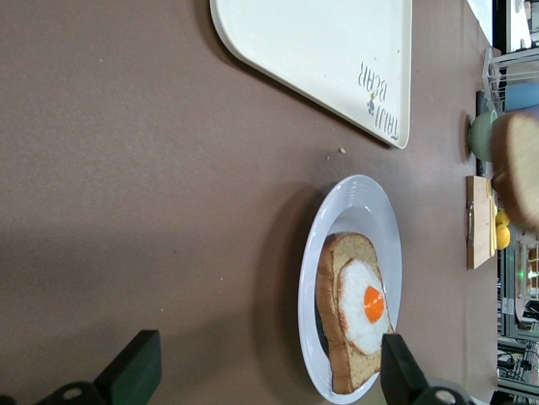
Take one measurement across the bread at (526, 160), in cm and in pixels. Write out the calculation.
Actual span ≈ 11.3 cm
Endpoints: (518, 113), (538, 231)
Span in pixels = sqrt((538 - 518)^2 + (231 - 113)^2) = 120 px
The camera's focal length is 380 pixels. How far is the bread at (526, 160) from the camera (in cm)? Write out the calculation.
Depth = focal length * actual span / span in pixels = 380 * 11.3 / 120 = 35.8 cm
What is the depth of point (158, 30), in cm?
22.2
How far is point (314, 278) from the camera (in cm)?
31.1
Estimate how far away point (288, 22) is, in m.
0.325
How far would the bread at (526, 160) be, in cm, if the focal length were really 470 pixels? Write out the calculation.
Depth = focal length * actual span / span in pixels = 470 * 11.3 / 120 = 44.3 cm
